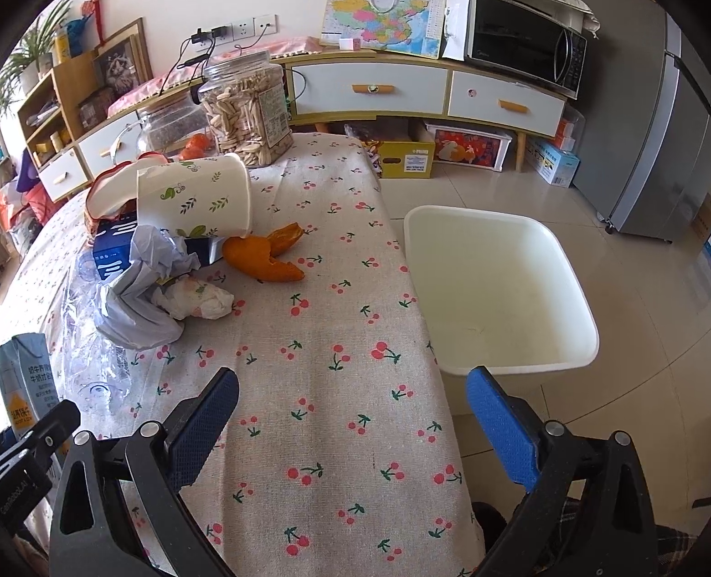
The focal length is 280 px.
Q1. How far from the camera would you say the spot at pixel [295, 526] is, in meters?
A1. About 0.105 m

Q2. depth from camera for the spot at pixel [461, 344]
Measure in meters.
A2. About 0.416 m

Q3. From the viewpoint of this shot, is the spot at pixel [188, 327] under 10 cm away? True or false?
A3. False

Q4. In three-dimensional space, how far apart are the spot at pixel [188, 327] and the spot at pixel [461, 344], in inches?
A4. About 14.9 in

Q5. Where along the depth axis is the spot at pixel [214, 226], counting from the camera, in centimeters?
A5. About 16.8 cm

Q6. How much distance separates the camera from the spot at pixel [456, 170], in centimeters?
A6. About 91.7 cm

